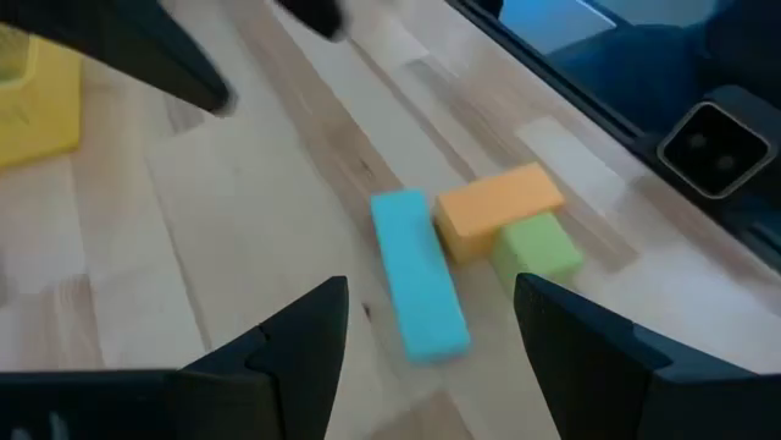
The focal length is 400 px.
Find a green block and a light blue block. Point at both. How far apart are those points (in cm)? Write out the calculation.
Green block: at (535, 249), depth ≈ 18.4 cm
Light blue block: at (432, 324), depth ≈ 18.0 cm
Offset in the image plane ≈ 5.9 cm
Depth offset = 18.4 - 18.0 = 0.4 cm
Straight-line distance = √(offset in the image plane² + depth offset²) = √(5.9² + 0.4²) = 5.9 cm
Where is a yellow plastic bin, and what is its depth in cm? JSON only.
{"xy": [39, 65], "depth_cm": 22.6}
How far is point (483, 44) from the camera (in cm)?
32.0
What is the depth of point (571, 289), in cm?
20.5
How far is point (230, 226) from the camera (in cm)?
22.7
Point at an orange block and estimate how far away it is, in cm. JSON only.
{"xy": [505, 197], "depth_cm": 20.0}
